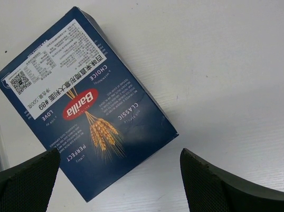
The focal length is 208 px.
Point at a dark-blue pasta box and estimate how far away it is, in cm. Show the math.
Pixel: (87, 105)
Opposite edges: (36, 39), (132, 168)
Size in the image = sqrt((132 - 36)**2 + (168 - 39)**2) = 161 px
True size ~ 19.4 cm
Depth = focal length * true size / size in the image = 208 * 19.4 / 161 = 25.1 cm
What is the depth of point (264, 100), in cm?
28.5
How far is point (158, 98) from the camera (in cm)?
30.4
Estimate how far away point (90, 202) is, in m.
0.327
